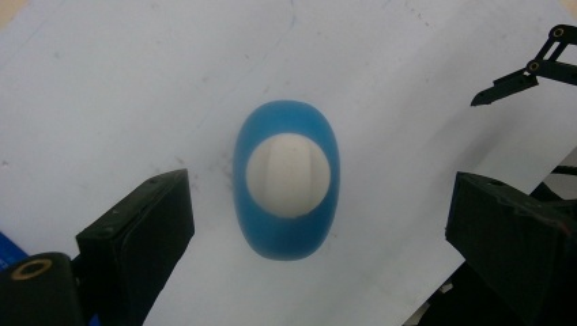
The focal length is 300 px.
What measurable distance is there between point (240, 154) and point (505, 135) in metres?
0.304

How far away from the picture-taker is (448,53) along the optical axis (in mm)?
302

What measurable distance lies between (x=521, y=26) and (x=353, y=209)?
0.844 ft

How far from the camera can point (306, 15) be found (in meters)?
0.296

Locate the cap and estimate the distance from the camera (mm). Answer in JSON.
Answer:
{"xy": [290, 171], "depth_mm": 105}

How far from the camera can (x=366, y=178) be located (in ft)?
1.005

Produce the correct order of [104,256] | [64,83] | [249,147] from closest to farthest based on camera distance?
[104,256] < [249,147] < [64,83]

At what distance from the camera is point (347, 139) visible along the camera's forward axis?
30.4 cm

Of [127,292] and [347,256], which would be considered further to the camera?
[347,256]

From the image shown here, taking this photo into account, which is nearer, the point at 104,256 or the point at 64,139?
the point at 104,256

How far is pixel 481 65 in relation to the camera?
0.995ft

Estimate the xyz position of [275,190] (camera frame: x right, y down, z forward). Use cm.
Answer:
(-0.5, 1.0, 10.8)

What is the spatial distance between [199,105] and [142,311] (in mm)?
252

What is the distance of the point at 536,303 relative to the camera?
65 mm

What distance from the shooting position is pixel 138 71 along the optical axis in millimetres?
294

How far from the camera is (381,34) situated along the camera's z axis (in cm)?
29.9

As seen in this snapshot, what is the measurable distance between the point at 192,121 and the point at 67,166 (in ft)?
0.443

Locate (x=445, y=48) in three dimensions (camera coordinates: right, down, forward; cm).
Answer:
(16.1, -11.9, 30.2)
